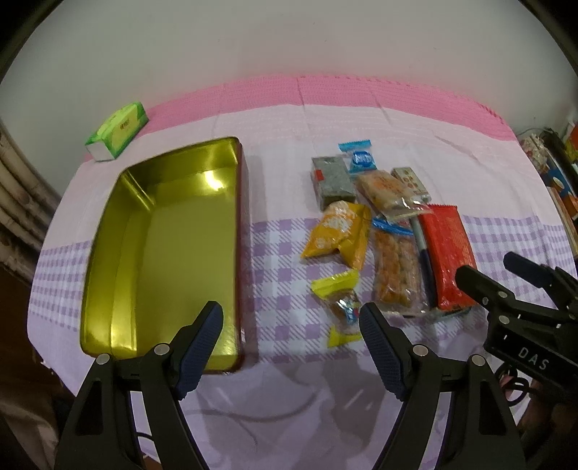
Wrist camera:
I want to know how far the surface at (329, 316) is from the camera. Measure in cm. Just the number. 17.8
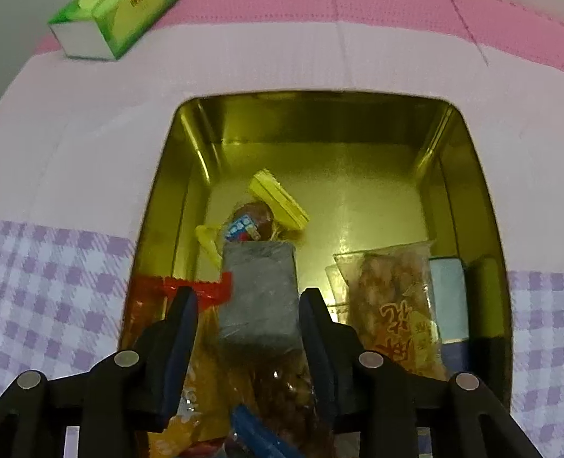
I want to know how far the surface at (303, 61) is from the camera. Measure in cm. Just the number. 25.9
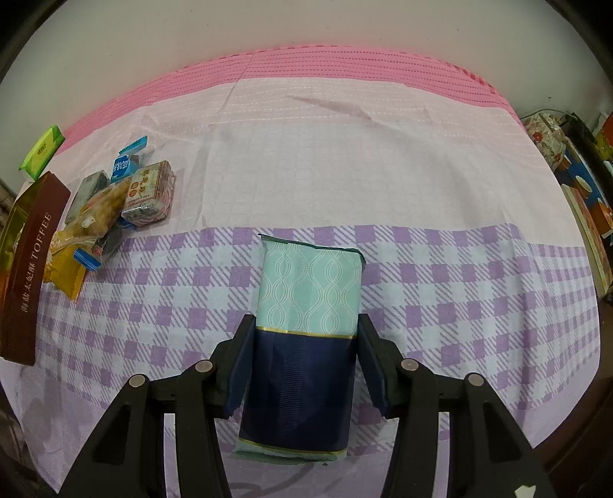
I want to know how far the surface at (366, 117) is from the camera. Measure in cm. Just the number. 19.4
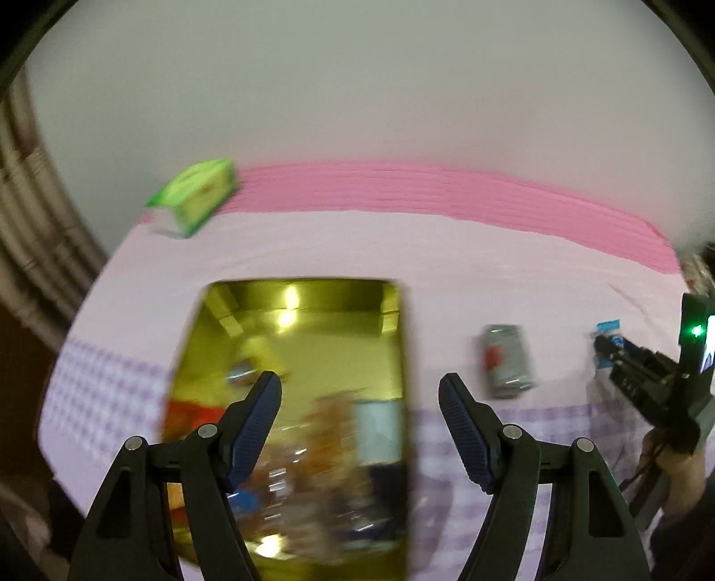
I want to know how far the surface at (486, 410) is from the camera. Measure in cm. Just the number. 8.3
